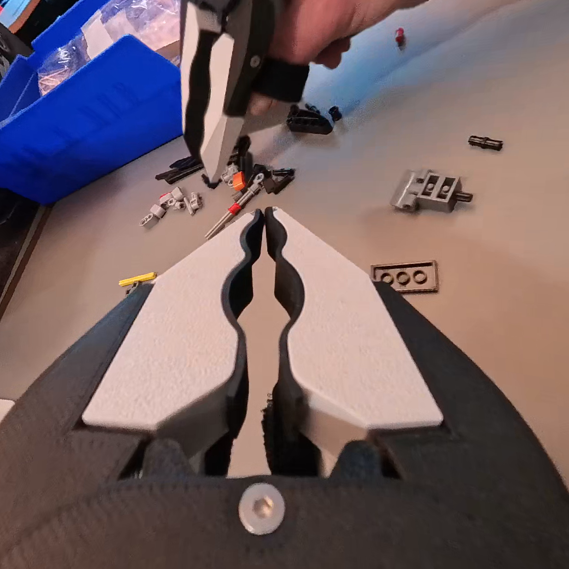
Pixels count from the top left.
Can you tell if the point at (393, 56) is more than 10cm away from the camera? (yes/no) Yes
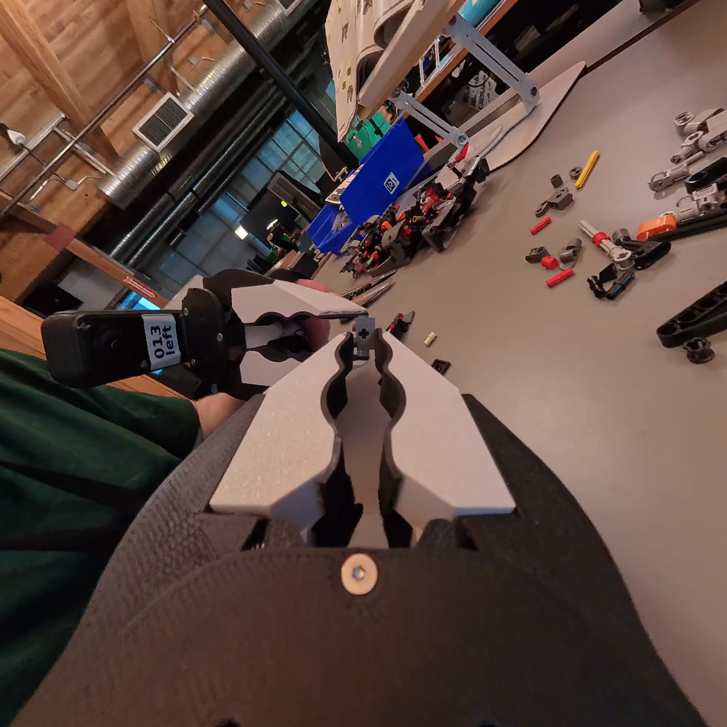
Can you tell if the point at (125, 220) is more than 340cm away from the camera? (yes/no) Yes
